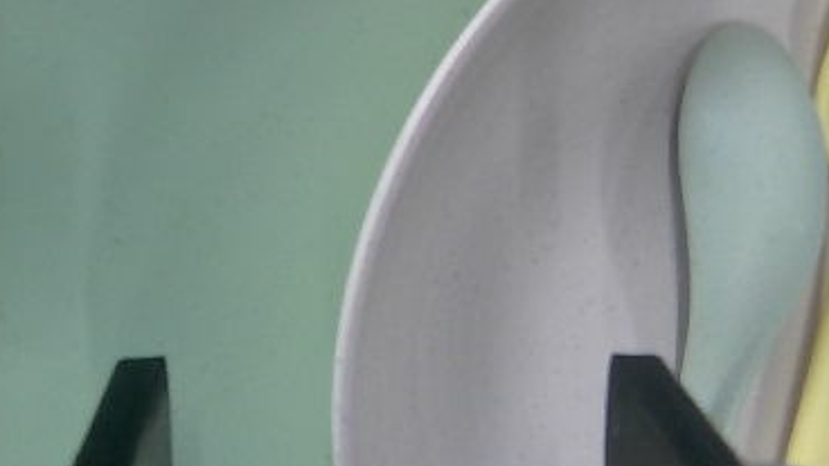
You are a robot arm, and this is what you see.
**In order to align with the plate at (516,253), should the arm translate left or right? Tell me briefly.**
Going by the photo, right.

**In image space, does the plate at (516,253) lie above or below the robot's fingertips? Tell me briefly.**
In the photo, the plate at (516,253) is above the robot's fingertips.

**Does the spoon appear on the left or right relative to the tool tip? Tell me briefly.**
Looks like right.

